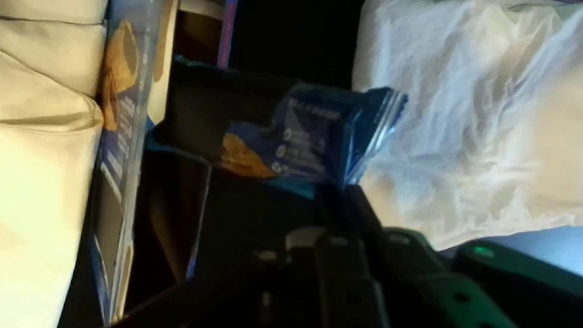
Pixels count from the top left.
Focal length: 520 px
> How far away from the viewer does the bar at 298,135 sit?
6 inches or so.
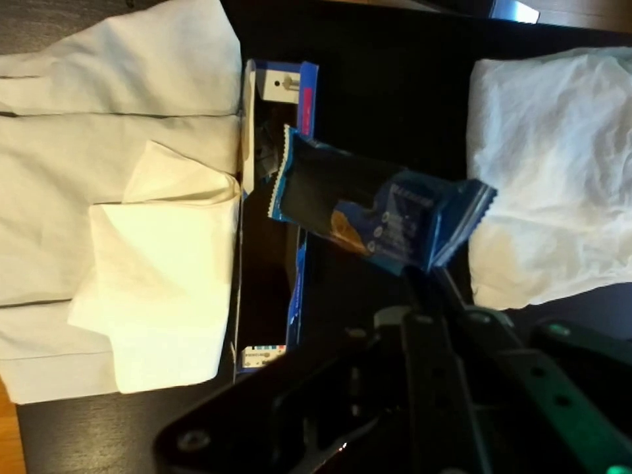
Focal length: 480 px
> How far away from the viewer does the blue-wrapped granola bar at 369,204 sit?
7 inches or so.
